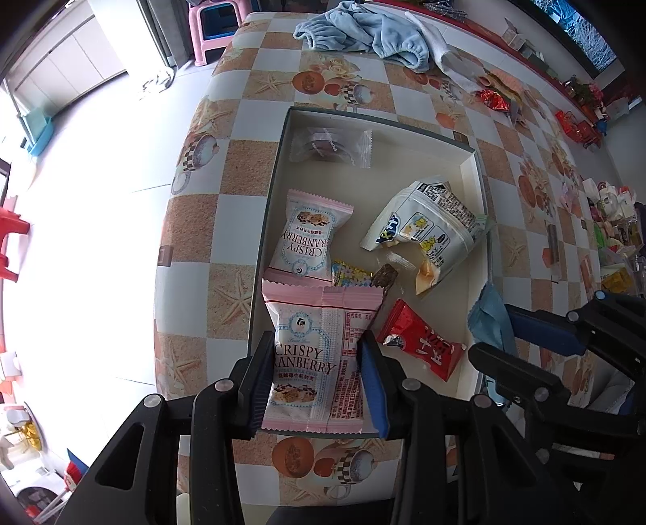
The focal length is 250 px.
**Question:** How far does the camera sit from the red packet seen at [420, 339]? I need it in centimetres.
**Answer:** 19.5 cm

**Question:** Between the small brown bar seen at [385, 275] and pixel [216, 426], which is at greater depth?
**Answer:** the small brown bar seen at [385, 275]

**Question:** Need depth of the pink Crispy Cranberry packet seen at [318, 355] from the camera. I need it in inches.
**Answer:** 4.1 in

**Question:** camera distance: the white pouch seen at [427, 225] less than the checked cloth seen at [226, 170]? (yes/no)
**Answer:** yes

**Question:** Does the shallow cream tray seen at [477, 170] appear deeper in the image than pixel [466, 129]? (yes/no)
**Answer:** no

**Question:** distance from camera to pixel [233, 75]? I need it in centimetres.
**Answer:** 23.2 cm

